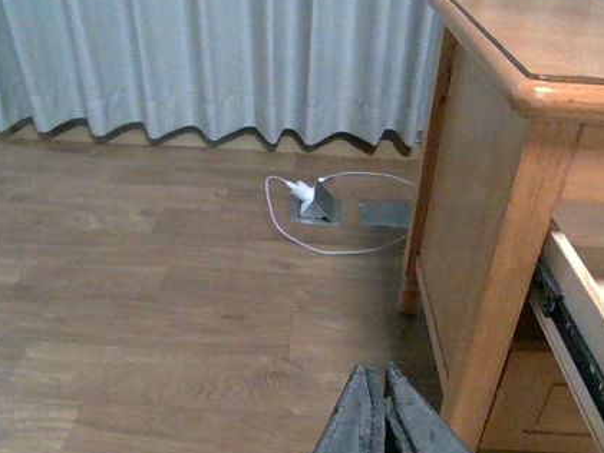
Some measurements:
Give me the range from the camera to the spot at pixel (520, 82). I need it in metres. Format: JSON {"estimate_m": 0.39}
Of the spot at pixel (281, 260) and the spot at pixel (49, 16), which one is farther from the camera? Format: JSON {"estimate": "spot at pixel (49, 16)"}
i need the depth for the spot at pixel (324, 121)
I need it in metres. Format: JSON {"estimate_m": 1.56}
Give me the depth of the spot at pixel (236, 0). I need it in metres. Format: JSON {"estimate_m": 1.41}
